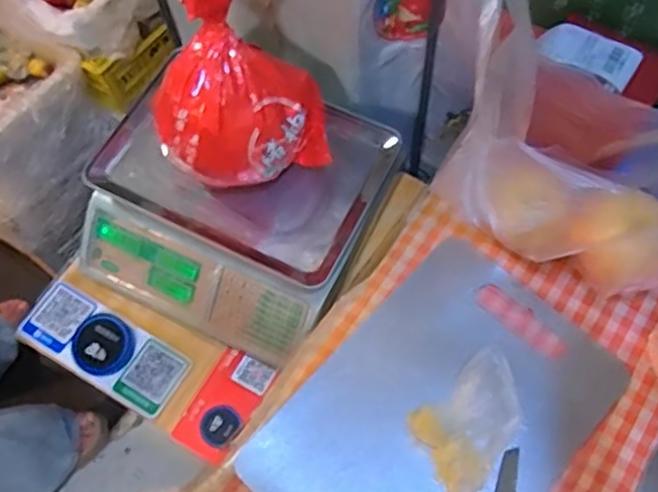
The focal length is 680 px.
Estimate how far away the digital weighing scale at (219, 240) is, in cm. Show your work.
Endpoints: (102, 144), (347, 269)
Physical size ≈ 34.5 cm
Size in pixels = √((347 - 102)² + (269 - 144)²) = 275 px
Distance from the camera = focal length × physical size / size in pixels = 680 × 34.5 / 275 = 85.3 cm
